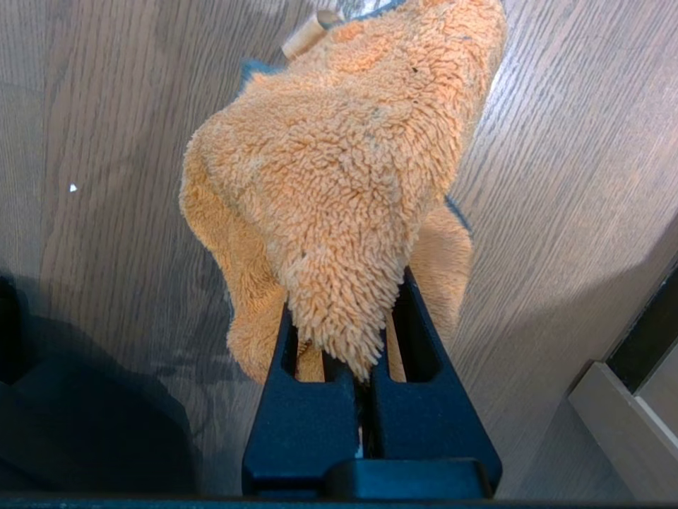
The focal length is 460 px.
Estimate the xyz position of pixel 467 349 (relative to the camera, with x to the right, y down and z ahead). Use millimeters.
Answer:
(136, 101, 491)

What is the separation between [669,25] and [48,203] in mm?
556

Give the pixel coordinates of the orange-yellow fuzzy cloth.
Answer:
(343,177)

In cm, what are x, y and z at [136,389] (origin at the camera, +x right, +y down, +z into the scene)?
(-24.2, 16.1, 52.5)

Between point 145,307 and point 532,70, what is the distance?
0.431 metres

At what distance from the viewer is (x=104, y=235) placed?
0.443 metres

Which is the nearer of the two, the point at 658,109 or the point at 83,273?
the point at 658,109

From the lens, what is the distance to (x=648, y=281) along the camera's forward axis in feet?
1.494

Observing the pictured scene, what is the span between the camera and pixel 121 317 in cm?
48.6

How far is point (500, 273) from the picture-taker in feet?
1.479

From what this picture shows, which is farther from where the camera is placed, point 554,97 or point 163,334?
point 163,334

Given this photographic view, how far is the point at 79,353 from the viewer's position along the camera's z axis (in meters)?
0.509

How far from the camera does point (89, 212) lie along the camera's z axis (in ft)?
1.421

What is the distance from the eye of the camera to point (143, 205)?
0.426 meters

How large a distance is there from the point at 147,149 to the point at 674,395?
52.0 cm

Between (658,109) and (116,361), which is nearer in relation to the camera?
(658,109)

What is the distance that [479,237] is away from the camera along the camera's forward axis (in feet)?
1.427

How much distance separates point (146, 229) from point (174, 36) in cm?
18.0
